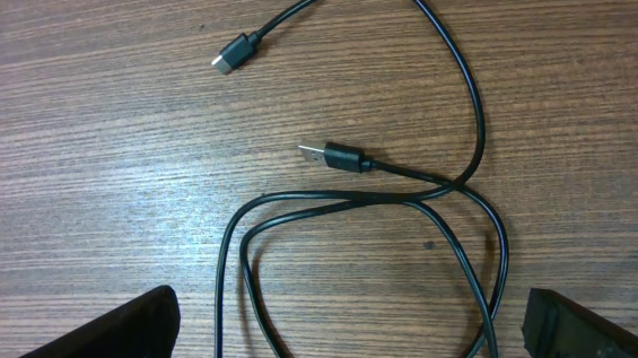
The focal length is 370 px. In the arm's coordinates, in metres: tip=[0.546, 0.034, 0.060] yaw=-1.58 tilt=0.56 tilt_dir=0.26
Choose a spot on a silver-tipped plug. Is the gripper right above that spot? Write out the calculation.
Silver-tipped plug: pixel (337, 155)
Spot straight below the gripper: (384, 267)
Offset right in the picture ~ -0.019 m
Offset up in the picture ~ 0.049 m
Picture right, in the arm's axes = (cos(yaw), sin(yaw)) = (cos(-1.58), sin(-1.58)) = (-0.009, -1.000)
Picture up, in the arm's axes = (-sin(yaw), cos(yaw)) = (1.000, -0.009)
Move = offset right * picture right + offset up * picture up = -0.019 * (-0.009, -1.000) + 0.049 * (1.000, -0.009) = (0.049, 0.019) m
Target = tip + move = (0.546, 0.034) + (0.049, 0.019) = (0.595, 0.053) m
Length of the move = sqrt(0.049**2 + 0.019**2) = 0.053 m
Lined up (within 0.02 m)? 0.053 >= 0.02, so no
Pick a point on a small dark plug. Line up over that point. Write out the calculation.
Small dark plug: pixel (235, 53)
Spot straight below the gripper: (384, 267)
Offset right in the picture ~ -0.073 m
Offset up in the picture ~ 0.101 m
Picture right, in the arm's axes = (cos(yaw), sin(yaw)) = (cos(-1.58), sin(-1.58)) = (-0.009, -1.000)
Picture up, in the arm's axes = (-sin(yaw), cos(yaw)) = (1.000, -0.009)
Move = offset right * picture right + offset up * picture up = -0.073 * (-0.009, -1.000) + 0.101 * (1.000, -0.009) = (0.102, 0.072) m
Target = tip + move = (0.546, 0.034) + (0.102, 0.072) = (0.648, 0.106) m
Length of the move = sqrt(0.102**2 + 0.072**2) = 0.125 m
Lined up already (within 0.02 m)? 0.125 >= 0.02, so no
